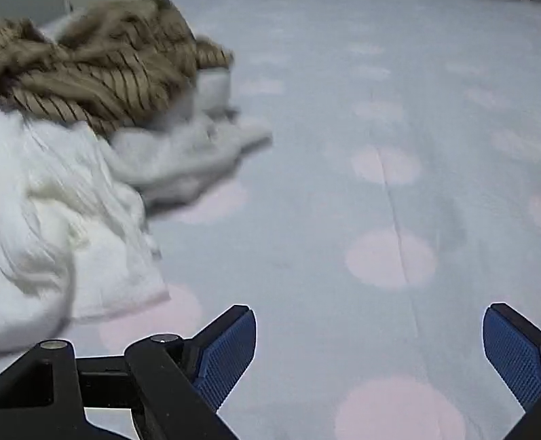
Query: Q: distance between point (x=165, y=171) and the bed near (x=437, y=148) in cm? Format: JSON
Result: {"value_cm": 28.8}
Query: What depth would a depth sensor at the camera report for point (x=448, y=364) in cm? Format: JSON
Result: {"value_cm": 28.8}
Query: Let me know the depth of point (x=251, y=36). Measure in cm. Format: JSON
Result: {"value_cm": 93.3}
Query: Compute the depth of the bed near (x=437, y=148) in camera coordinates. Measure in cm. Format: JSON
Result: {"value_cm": 52.6}
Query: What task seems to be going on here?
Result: Tidying or folding cloths
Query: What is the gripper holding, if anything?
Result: The gripper does not appear to be holding anything.
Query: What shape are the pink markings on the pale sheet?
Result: They are round spots.
